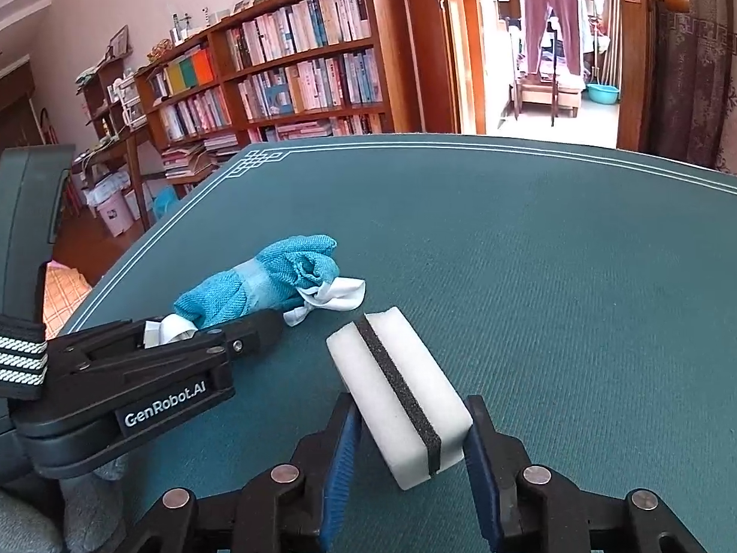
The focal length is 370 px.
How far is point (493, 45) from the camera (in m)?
2.128
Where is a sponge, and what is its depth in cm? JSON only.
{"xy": [396, 399], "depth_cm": 10.8}
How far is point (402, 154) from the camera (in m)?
0.355
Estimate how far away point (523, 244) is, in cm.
23.3
